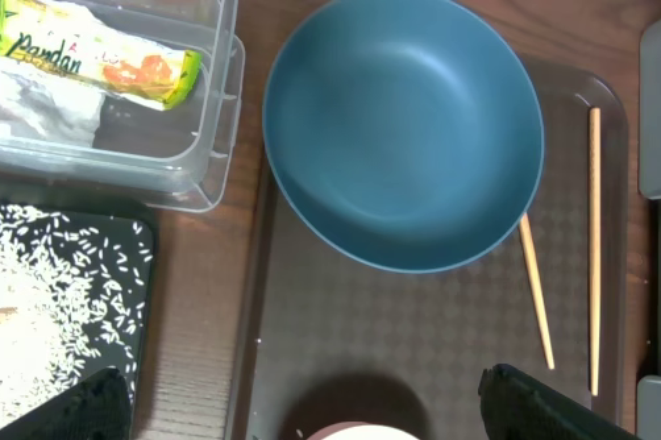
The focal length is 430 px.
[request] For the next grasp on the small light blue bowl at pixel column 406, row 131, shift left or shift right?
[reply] Hmm, right.
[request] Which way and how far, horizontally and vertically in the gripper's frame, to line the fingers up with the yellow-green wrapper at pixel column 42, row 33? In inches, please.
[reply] Move 6.9 in left and 2.8 in up.
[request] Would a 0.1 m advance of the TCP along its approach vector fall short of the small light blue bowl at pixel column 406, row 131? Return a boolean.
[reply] true
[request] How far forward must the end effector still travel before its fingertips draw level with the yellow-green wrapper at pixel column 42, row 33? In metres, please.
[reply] That'd be 0.246 m.
